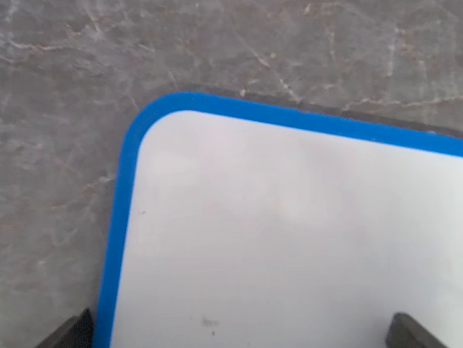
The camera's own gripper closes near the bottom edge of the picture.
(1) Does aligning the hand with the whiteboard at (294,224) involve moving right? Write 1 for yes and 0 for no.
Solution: 1
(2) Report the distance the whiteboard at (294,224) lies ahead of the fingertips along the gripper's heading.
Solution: 0.018 m
